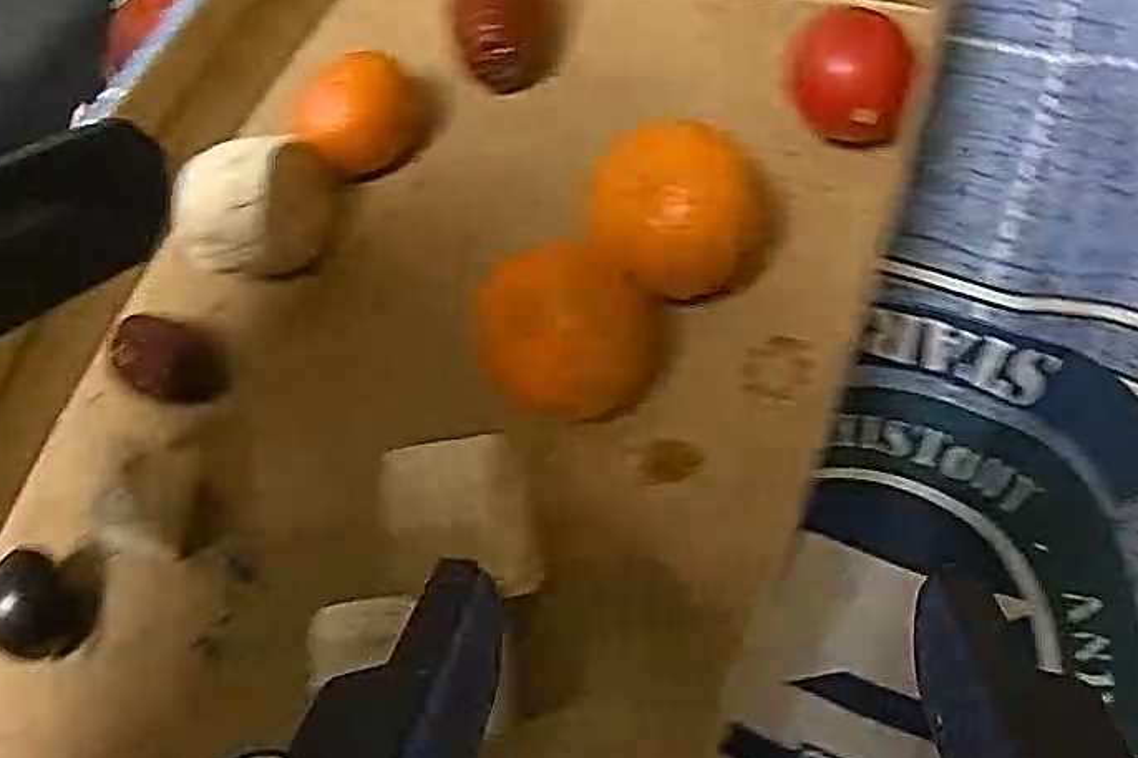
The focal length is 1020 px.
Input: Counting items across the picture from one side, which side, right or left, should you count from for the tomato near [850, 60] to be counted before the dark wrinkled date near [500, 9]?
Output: right
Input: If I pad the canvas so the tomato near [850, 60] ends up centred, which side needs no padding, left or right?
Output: left
